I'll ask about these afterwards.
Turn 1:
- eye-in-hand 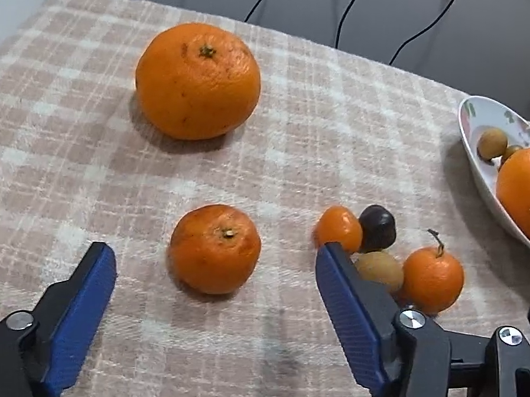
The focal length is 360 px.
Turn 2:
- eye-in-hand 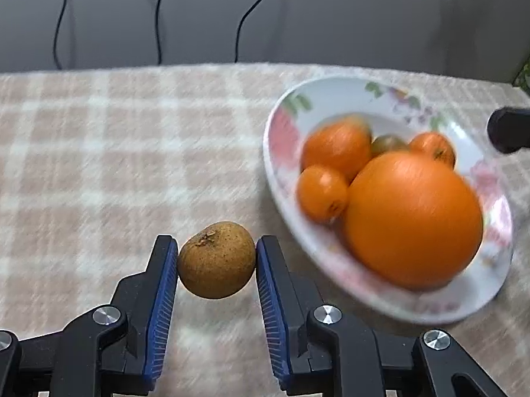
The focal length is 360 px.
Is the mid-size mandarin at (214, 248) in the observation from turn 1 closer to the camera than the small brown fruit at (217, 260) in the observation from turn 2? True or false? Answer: false
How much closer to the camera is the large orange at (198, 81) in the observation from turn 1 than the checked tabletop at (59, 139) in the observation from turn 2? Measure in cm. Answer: 2.8 cm
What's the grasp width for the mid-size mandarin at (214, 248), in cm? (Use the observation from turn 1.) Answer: 3.7 cm
